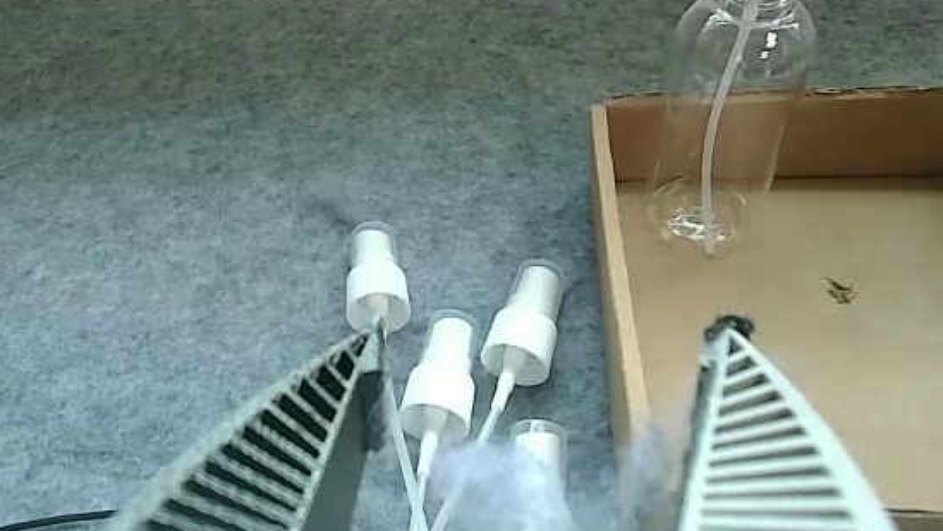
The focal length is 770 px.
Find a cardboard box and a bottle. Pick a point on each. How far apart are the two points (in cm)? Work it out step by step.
Cardboard box: at (844, 274), depth ≈ 27.4 cm
Bottle: at (744, 42), depth ≈ 22.8 cm
Difference in the image plane ≈ 8.9 cm
Depth difference = 27.4 - 22.8 = 4.6 cm
Straight-line distance = √(difference in the image plane² + depth difference²) = √(8.9² + 4.6²) = 10.0 cm
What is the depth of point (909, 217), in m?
0.29
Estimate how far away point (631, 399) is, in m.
0.20
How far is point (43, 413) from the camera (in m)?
0.27
